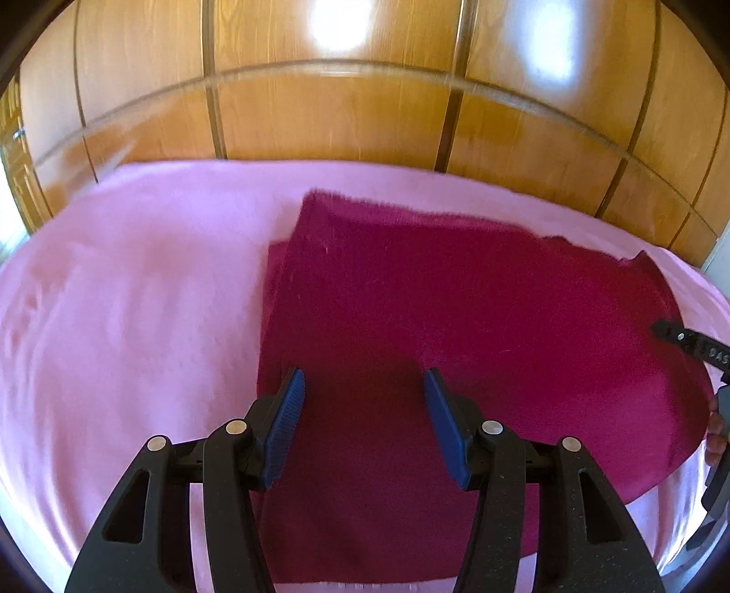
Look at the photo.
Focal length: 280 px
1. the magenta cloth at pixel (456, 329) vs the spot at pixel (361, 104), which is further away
the spot at pixel (361, 104)
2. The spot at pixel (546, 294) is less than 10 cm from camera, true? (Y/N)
N
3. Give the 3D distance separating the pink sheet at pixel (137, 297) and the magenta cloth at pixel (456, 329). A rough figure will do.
25 cm
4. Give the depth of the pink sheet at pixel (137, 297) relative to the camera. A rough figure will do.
18 cm
